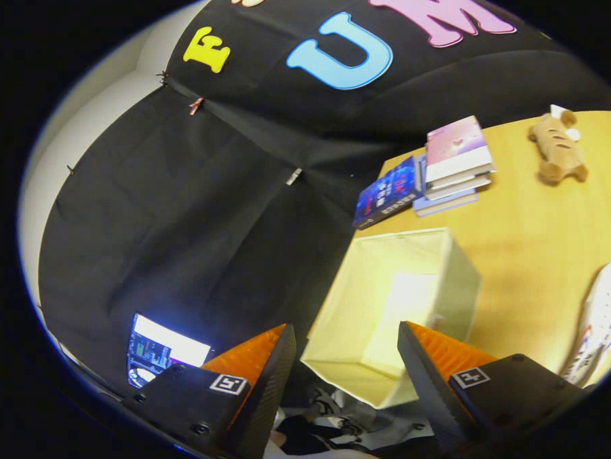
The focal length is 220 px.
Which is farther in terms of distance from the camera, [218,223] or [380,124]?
[218,223]

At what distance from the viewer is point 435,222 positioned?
469 millimetres

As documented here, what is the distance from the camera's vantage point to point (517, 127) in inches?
13.61

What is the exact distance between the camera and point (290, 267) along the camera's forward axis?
103.2cm

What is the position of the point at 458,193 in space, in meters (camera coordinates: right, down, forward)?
(0.337, -0.097, 0.407)

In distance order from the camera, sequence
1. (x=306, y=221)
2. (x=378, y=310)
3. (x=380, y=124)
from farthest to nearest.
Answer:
(x=306, y=221)
(x=380, y=124)
(x=378, y=310)

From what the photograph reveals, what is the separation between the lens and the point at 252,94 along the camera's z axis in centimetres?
85.1

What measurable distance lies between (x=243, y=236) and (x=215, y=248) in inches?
5.52

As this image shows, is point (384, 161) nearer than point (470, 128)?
No

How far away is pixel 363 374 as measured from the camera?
0.32m

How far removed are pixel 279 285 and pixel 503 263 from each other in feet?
2.92

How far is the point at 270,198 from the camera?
1.07m

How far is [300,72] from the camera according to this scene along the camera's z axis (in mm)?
653

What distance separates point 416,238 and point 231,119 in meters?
1.16

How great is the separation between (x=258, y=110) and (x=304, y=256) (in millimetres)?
865

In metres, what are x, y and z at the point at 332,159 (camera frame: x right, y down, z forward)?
(0.126, -0.403, 1.068)

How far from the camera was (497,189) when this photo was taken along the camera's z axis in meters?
0.35

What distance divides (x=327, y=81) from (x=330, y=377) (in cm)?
95.6

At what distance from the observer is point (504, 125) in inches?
15.63

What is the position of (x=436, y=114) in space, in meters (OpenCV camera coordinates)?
(0.422, -0.466, 0.569)

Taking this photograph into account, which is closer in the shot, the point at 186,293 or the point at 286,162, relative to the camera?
the point at 186,293

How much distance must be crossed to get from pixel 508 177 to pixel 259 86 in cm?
101.3

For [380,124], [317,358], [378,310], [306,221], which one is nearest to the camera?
[317,358]
